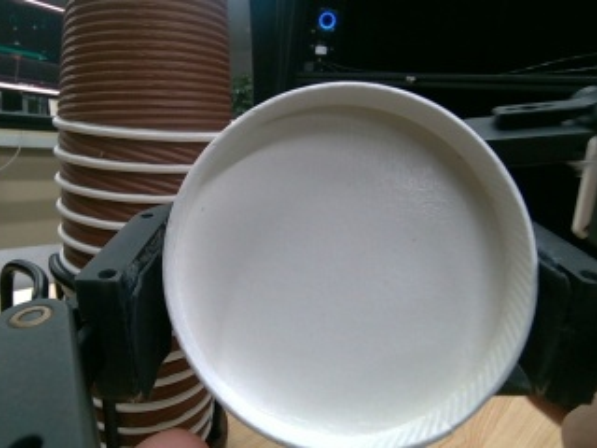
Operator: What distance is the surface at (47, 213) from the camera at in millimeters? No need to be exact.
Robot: 1395 mm.
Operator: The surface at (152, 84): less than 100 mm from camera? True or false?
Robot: False.
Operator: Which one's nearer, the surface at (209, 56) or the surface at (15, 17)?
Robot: The surface at (209, 56).
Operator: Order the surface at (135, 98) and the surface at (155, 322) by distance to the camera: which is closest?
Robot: The surface at (155, 322).
